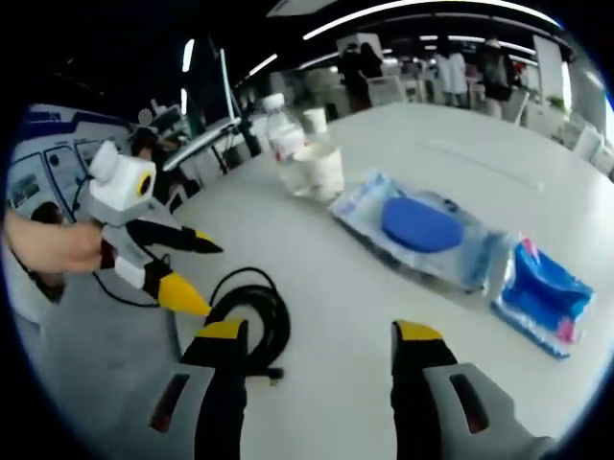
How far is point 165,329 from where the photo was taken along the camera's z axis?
206 millimetres

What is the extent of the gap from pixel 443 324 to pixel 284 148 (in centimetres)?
30.2

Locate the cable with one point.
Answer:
(278, 316)

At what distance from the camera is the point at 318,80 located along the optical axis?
142.10 inches

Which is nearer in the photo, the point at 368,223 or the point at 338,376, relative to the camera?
the point at 338,376

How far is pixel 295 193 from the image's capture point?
35.3 centimetres

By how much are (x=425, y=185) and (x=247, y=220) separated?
303 millimetres

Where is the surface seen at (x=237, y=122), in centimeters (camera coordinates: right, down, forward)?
(-22.9, -32.4, 49.2)

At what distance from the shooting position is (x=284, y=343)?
16.1cm

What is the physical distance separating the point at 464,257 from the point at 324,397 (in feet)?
0.607

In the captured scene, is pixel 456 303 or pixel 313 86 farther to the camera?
pixel 313 86

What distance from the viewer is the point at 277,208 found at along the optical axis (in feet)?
1.119

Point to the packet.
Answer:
(542, 291)

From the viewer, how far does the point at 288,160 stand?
0.301 meters

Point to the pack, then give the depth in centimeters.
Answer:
(422, 225), 21.0 centimeters

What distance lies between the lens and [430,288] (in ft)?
0.543

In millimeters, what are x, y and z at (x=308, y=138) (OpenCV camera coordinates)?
(-27, -323, 633)

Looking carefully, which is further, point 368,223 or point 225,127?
point 225,127

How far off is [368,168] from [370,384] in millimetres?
347

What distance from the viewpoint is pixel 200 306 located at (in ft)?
0.459
